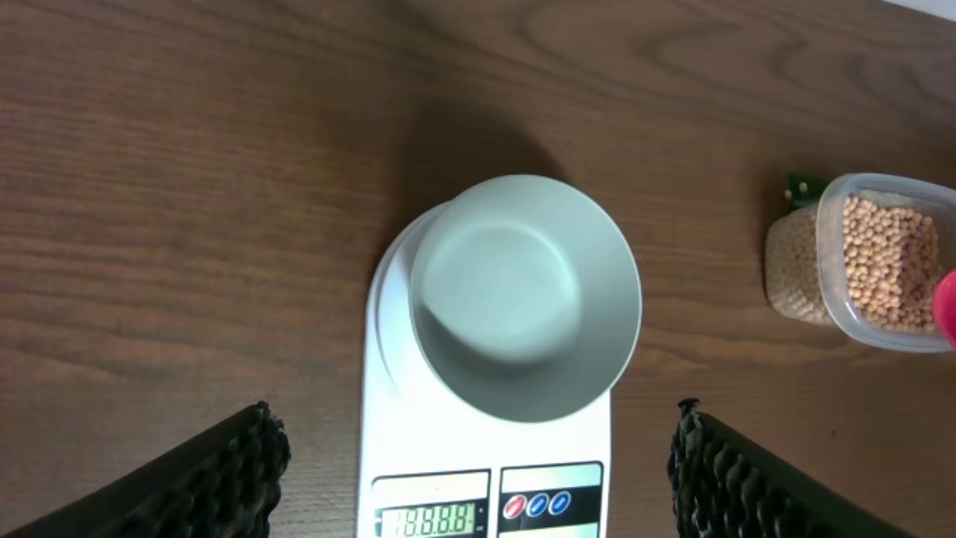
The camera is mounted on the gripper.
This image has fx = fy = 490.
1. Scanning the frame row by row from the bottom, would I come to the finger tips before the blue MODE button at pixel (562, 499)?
No.
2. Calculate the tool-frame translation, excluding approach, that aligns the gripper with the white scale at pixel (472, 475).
Left by 0.5 cm, down by 15.5 cm.
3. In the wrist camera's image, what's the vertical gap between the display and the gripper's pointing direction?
Down by 17.3 cm.
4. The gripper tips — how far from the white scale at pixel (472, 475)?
19.9 cm.
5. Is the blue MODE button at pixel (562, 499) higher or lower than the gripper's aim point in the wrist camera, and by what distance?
Down by 18.1 cm.
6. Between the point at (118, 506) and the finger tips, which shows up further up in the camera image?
The finger tips.
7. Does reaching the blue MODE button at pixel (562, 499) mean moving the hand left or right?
Right.
